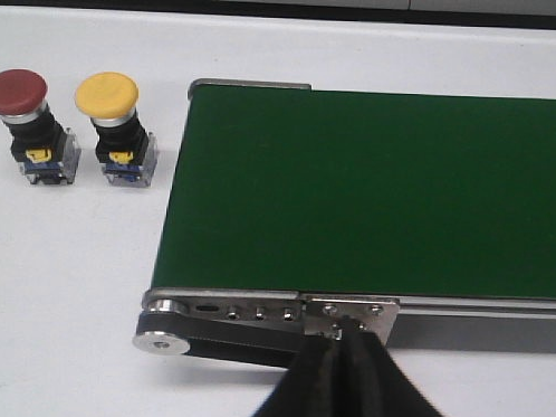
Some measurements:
**Question:** If someone slid the yellow button at pixel (x=106, y=95) farther out on the gripper's same side, would it move left or right as seen by the camera? Answer in JSON.
**Answer:** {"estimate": "left"}

**Question:** Camera's view: is rightward or leftward the way to push the yellow button at pixel (x=106, y=95) so it ends up touching the red button at pixel (x=15, y=92)? Answer in JSON.
**Answer:** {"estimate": "leftward"}

**Question:** Would someone who claims the red button at pixel (x=15, y=92) lies right of the image centre be mistaken? Answer in JSON.
**Answer:** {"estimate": "yes"}

